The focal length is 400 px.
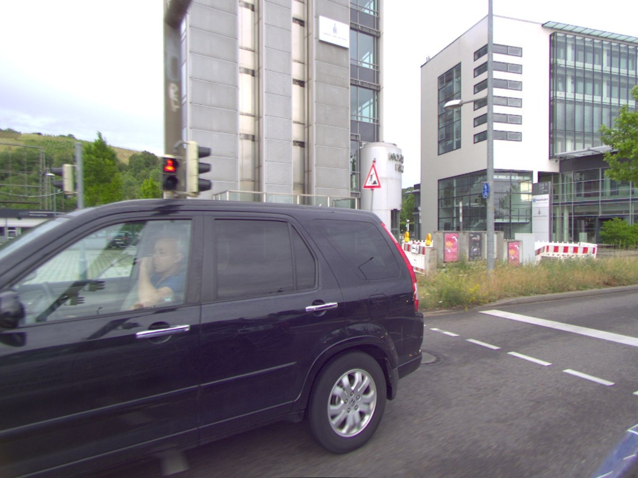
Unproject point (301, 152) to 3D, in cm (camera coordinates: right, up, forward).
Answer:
(-104, 488, 2320)

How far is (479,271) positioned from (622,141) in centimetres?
1152

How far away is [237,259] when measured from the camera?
2307mm

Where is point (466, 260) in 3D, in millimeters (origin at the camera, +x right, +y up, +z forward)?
(4393, -618, 11781)

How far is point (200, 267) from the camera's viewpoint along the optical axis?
2501mm

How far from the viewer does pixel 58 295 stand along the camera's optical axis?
3.08 m

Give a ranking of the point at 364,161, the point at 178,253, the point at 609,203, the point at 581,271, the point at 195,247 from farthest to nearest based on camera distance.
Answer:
the point at 609,203 > the point at 364,161 > the point at 581,271 > the point at 195,247 > the point at 178,253

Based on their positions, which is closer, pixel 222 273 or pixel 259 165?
pixel 222 273

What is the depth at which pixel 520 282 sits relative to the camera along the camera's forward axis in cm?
967

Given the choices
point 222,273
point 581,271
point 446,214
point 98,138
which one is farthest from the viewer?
point 446,214

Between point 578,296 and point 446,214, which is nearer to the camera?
point 578,296

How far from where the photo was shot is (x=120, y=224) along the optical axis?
204cm

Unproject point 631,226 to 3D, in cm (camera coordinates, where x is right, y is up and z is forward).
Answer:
(2531, 95, 3188)

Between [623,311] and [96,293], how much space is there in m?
8.84

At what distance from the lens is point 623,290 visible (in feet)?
35.1

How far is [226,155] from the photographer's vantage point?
19.5m

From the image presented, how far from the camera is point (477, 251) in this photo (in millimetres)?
12735

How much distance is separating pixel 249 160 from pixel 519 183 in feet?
114

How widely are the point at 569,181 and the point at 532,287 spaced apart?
134ft

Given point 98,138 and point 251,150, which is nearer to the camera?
point 251,150

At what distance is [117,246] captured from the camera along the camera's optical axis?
2025mm

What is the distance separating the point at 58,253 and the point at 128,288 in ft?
1.89

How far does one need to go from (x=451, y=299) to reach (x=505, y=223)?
1573 inches
